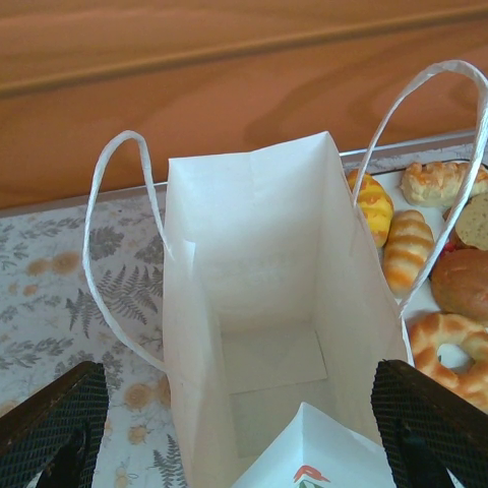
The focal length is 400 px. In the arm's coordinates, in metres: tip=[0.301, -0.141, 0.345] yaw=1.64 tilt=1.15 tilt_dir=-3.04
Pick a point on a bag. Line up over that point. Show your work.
Bag: pixel (283, 317)
Going straight down, the gripper lands at: (254, 474)
Error right in the picture ≈ 0.032 m
Error up in the picture ≈ 0.187 m
Picture right, in the arm's axes = (cos(yaw), sin(yaw)) = (cos(1.64), sin(1.64)) = (-0.069, 0.998)
Picture up, in the arm's axes = (-sin(yaw), cos(yaw)) = (-0.998, -0.069)
Move = error right × picture right + error up × picture up = 0.032 × (-0.069, 0.998) + 0.187 × (-0.998, -0.069) = (-0.189, 0.019) m
Target = tip + move = (0.301, -0.141) + (-0.189, 0.019) = (0.112, -0.122) m
Length of the move = √((-0.189)² + 0.019²) = 0.190 m
Already lined up (within 0.02 m)? 0.190 ≥ 0.02, so no
